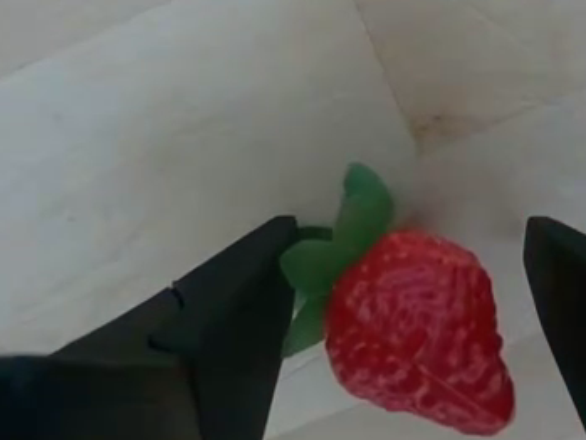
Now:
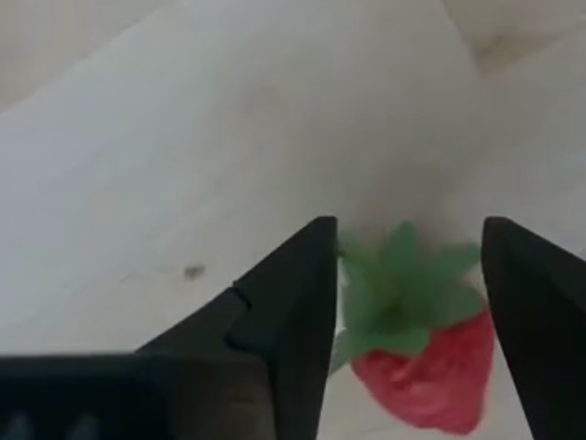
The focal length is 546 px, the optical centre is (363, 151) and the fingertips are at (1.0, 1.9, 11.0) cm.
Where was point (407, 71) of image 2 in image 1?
[338, 141]
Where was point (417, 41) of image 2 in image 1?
[351, 110]
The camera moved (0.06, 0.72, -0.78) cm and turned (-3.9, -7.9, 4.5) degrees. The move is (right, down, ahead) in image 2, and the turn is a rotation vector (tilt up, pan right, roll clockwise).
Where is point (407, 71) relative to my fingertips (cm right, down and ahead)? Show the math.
In image 1: (338, 141)
Lens distortion: small
Corrected for the turn = (338, 141) rotated by (3.9, 7.9, -4.5) degrees = (411, 103)
Shift in y = 103 - 71 = 32 px
Pixels from centre = 103 - 151 = -48 px
Depth = (focal length * move down - pixels from centre * move ahead) / shift = (546 * 0.72 - (-48) * (-0.78)) / 32 = (393.12 - 37.44) / 32 = 355.68 / 32 = 11.1 cm
Right of the camera = (x - centre x) * depth / focal length = (407 - 363) * 11.1 / 546 = 0.9 cm
Down from the camera = (y - centre y) * depth / focal length = (71 - 151) * 11.1 / 546 = -1.6 cm
From the fingertips = (right, down, depth) - fingertips = (0.9, -1.6, 11.1) - (1.0, 1.9, 11.0) = (-0.1, -3.5, 0.1) cm
Is that point where the fingertips would close? no
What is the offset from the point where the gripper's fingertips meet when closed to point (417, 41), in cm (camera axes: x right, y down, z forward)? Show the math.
In image 1: (351, 110)
Lens distortion: small
Corrected for the turn = (351, 110) rotated by (3.9, 7.9, -4.5) degrees = (422, 70)
Shift in y = 70 - 41 = 29 px
Pixels from centre = 70 - 151 = -81 px
Depth = (focal length * move down - pixels from centre * move ahead) / shift = (546 * 0.72 - (-81) * (-0.78)) / 29 = (393.12 - 63.18) / 29 = 329.94 / 29 = 11.4 cm
Right of the camera = (x - centre x) * depth / focal length = (417 - 363) * 11.4 / 546 = 1.1 cm
Down from the camera = (y - centre y) * depth / focal length = (41 - 151) * 11.4 / 546 = -2.3 cm
From the fingertips = (right, down, depth) - fingertips = (1.1, -2.3, 11.4) - (1.0, 1.9, 11.0) = (0.1, -4.2, 0.4) cm
Is that point where the fingertips would close? no
